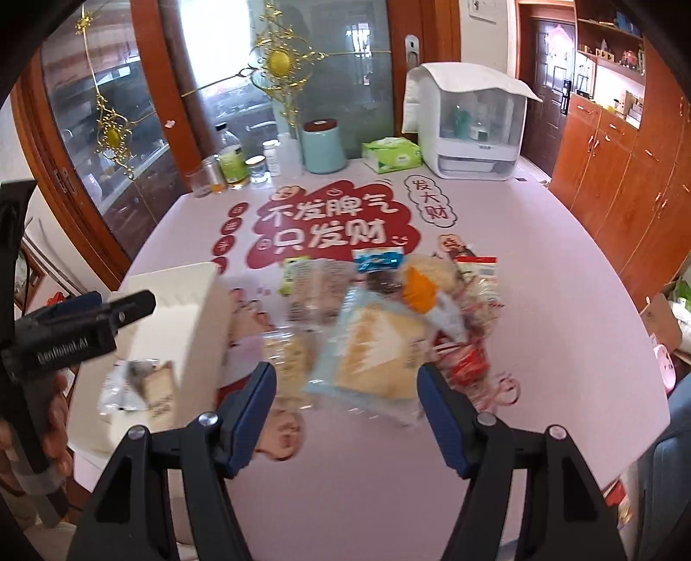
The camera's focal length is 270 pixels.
| more distant: point 183,157 or point 369,359 | point 183,157 |
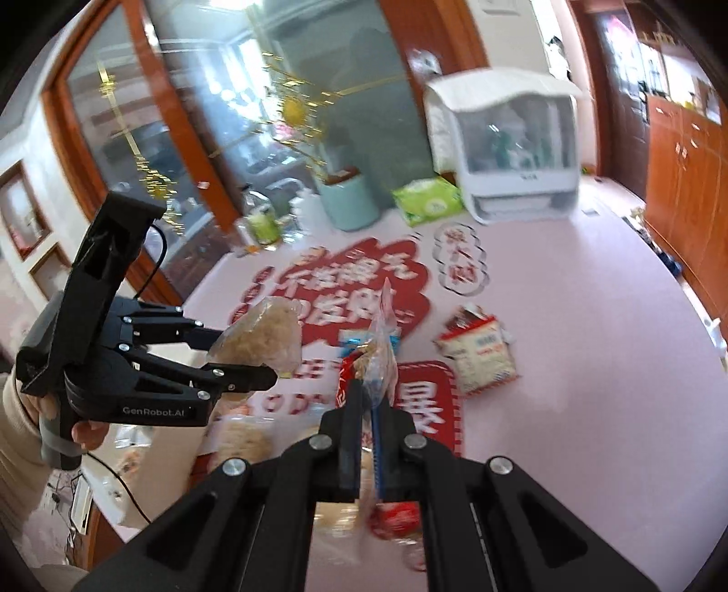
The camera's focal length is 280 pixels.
| more distant: point 435,517 or point 538,123 | point 538,123 |
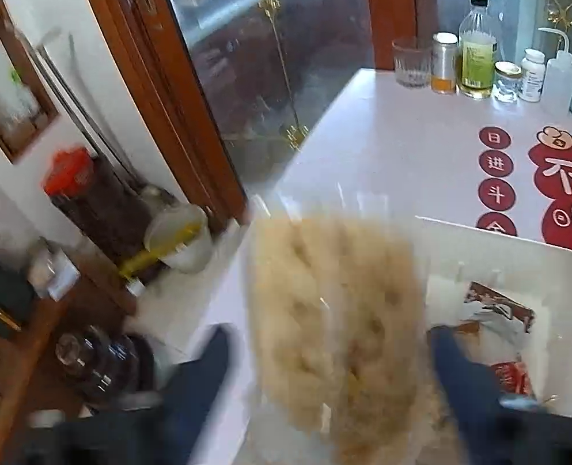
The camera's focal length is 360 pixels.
| more distant: point 442,235 or point 233,272 | point 233,272 |
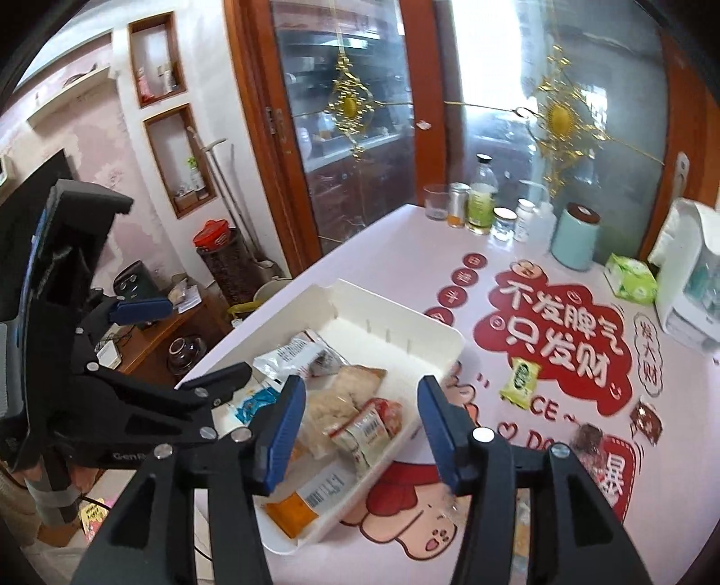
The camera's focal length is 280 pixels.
| more distant: point 483,154 or point 524,412 | point 483,154 |
